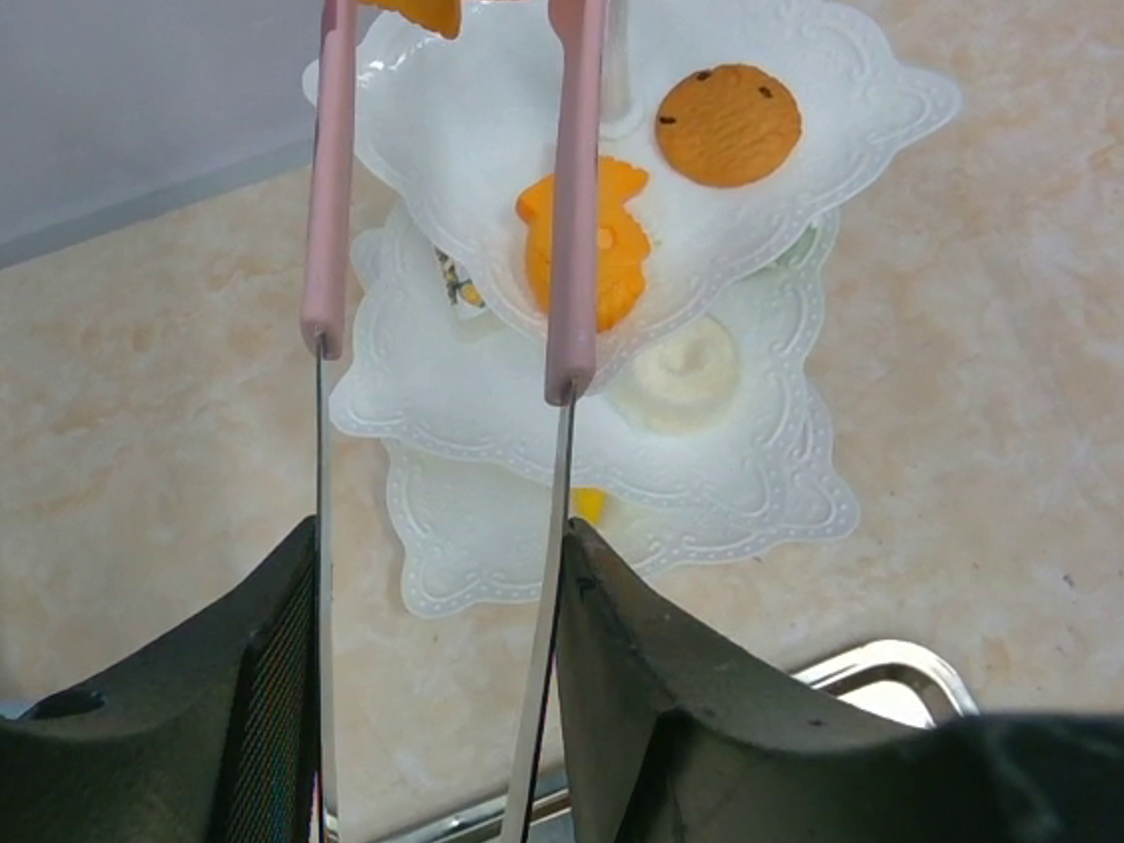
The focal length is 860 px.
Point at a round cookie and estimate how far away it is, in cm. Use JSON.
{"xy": [728, 124], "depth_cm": 26.2}
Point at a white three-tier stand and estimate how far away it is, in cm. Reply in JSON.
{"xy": [861, 100], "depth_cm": 25.9}
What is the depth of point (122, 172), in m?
0.593
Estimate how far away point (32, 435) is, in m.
0.561
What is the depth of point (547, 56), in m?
0.268
